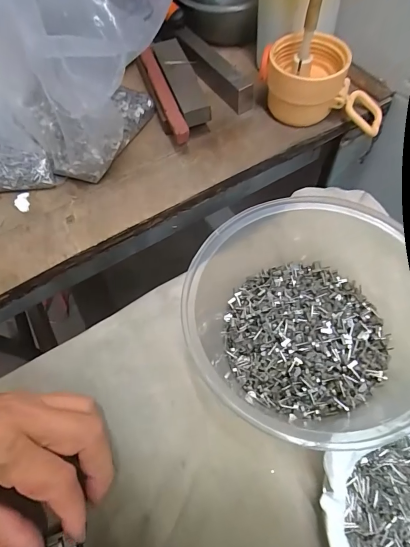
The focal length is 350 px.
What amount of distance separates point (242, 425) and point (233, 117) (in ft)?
0.852

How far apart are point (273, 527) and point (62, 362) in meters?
0.175

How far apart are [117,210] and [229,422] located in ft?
0.595

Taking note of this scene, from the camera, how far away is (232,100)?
0.313 meters

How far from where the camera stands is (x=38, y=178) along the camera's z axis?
0.288 m

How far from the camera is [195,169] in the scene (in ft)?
0.985

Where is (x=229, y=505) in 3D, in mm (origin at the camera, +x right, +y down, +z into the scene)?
(14, 135, 203)

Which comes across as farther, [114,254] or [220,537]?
[114,254]

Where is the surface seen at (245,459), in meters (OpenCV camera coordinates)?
(0.025, 0.113, 0.213)

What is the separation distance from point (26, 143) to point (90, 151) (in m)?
0.056

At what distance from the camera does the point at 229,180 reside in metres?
0.290

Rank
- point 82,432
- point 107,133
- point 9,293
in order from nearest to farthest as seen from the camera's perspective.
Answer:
point 82,432, point 9,293, point 107,133

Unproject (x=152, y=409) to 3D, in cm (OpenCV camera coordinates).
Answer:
(-3.5, 9.1, 23.2)

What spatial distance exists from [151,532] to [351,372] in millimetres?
148

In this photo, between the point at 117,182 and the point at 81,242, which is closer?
the point at 81,242

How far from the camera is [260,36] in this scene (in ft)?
1.075

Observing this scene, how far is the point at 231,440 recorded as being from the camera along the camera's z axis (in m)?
0.217

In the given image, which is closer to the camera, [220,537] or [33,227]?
[220,537]

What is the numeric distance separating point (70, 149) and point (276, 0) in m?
0.213

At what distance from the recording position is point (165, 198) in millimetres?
282

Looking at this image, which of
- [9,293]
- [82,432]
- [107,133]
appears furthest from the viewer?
[107,133]

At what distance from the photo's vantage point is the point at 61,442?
0.187 metres

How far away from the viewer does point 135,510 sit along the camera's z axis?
0.205m
